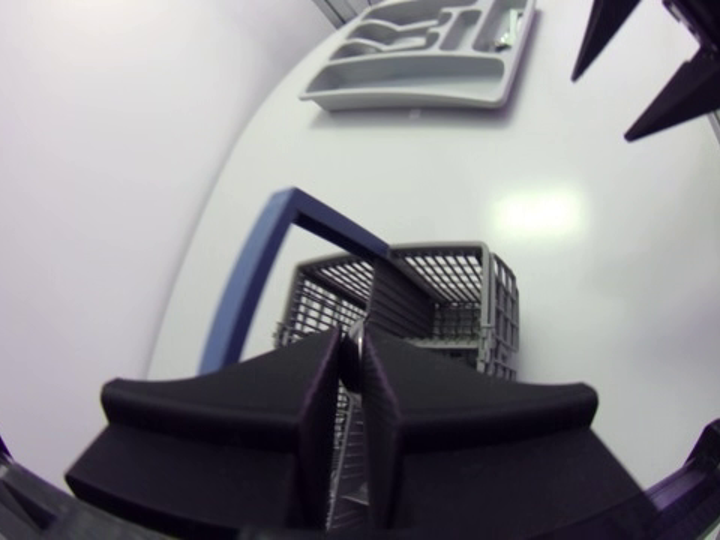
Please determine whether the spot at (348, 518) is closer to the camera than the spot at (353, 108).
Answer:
yes
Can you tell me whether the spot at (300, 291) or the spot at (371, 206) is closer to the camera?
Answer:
the spot at (300, 291)
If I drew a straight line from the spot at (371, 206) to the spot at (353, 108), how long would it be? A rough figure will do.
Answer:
213 mm
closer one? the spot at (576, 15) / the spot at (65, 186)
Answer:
the spot at (576, 15)
